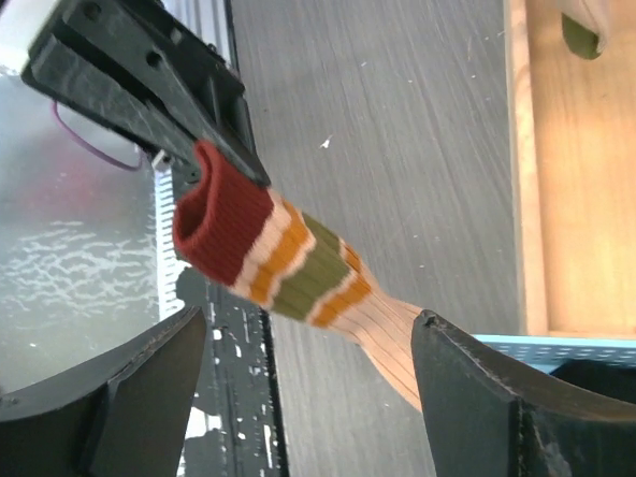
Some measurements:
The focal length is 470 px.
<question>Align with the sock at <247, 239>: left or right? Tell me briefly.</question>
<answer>Relative to my fingers, the sock at <247, 239> is on my left.</answer>
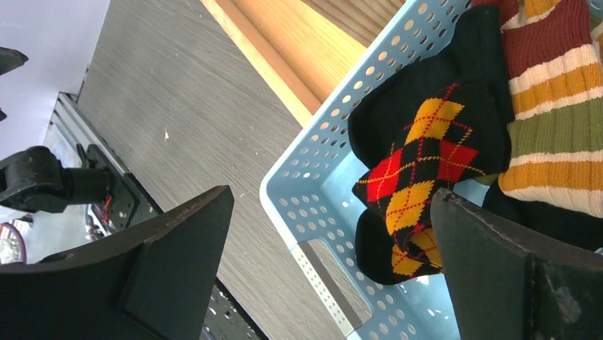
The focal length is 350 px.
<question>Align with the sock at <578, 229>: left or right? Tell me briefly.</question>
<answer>Relative to my fingers, the sock at <578, 229> is on my right.</answer>
